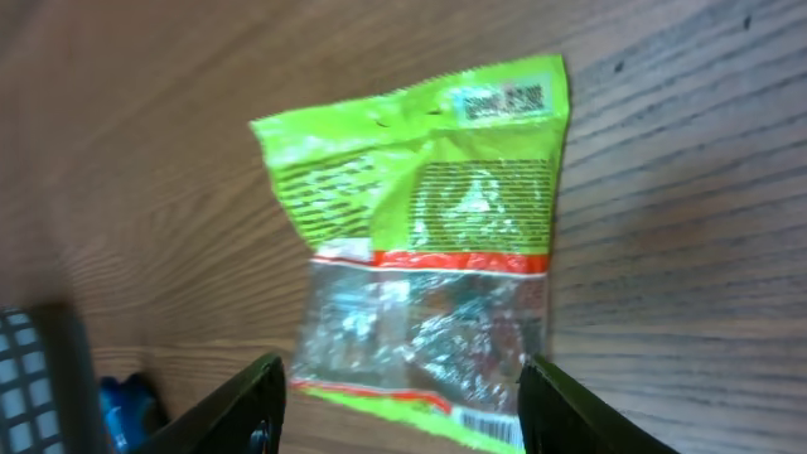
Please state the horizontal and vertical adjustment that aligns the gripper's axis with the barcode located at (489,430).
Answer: right: 42 mm, then down: 94 mm
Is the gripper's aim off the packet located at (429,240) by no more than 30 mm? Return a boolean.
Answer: true
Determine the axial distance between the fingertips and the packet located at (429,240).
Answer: 91 mm
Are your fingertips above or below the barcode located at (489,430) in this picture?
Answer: above
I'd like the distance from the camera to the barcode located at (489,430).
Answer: 189 mm
